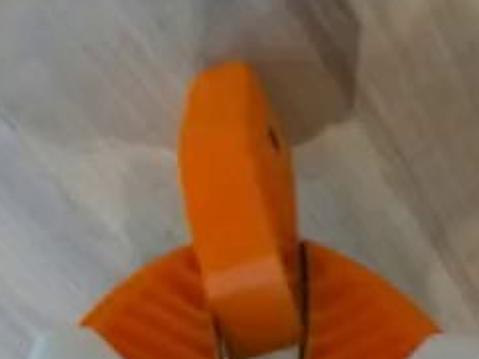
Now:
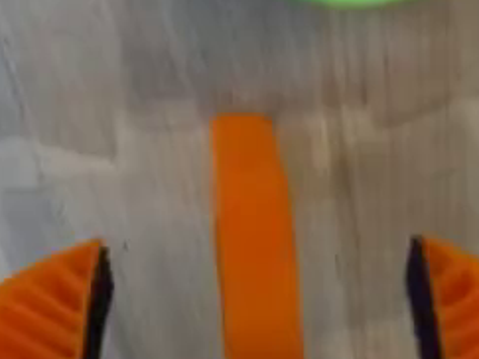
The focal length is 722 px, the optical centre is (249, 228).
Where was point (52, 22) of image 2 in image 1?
[11, 49]
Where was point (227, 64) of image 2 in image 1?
[188, 25]
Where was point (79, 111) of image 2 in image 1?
[72, 122]
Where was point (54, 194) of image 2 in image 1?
[84, 207]
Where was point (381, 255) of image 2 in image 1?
[433, 162]
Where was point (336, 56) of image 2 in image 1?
out of view
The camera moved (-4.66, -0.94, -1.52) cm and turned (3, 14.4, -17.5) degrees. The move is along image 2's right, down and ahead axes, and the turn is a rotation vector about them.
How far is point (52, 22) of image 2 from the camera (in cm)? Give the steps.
Match in image 1: (11, 49)
Lens distortion: small
Corrected for the turn = (11, 49) rotated by (-3, -14.4, 17.5) degrees = (-135, -28)
Parallax in x = -135 - 52 = -187 px
Pixels from centre = -135 - 249 = -384 px
Depth = (focal length × move right - pixels from centre × move ahead) / parallax = (722 × (-4.66) - (-384) × (-1.52)) / (-187) = (-3364.52 - 583.68) / (-187) = -3948.2 / (-187) = 21.1 cm
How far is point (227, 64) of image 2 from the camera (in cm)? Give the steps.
Match in image 1: (188, 25)
Lens distortion: small
Corrected for the turn = (188, 25) rotated by (-3, -14.4, 17.5) degrees = (64, 20)
Parallax in x = 64 - 227 = -163 px
Pixels from centre = 64 - 249 = -185 px
Depth = (focal length × move right - pixels from centre × move ahead) / parallax = (722 × (-4.66) - (-185) × (-1.52)) / (-163) = (-3364.52 - 281.2) / (-163) = -3645.72 / (-163) = 22.4 cm
